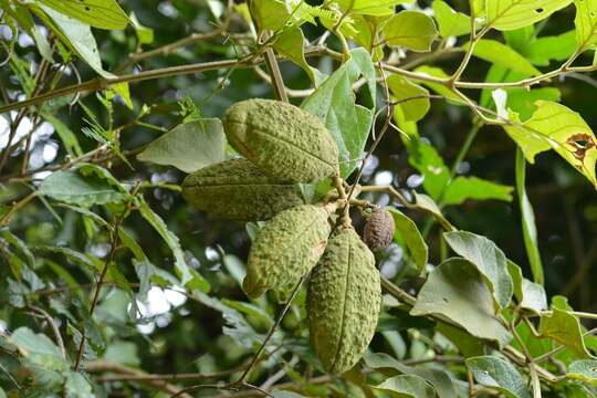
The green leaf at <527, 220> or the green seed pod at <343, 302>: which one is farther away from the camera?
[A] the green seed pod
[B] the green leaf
B

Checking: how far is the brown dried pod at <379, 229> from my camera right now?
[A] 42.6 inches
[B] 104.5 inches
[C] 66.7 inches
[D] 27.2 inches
D

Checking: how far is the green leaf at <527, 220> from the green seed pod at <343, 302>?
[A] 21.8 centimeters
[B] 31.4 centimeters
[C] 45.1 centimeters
B

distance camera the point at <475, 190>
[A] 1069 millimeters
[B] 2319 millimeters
A

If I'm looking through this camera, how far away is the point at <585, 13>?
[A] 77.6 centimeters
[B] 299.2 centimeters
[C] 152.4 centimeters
A

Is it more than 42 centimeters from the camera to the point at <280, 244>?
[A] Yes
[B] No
A

